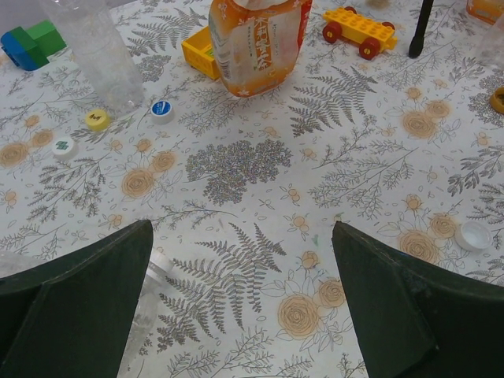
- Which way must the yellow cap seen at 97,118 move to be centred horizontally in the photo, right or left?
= right
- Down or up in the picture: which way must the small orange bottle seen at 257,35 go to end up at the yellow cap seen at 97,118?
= down
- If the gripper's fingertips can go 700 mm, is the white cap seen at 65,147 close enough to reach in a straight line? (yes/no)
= Yes
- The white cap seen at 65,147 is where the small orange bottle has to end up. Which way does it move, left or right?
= left
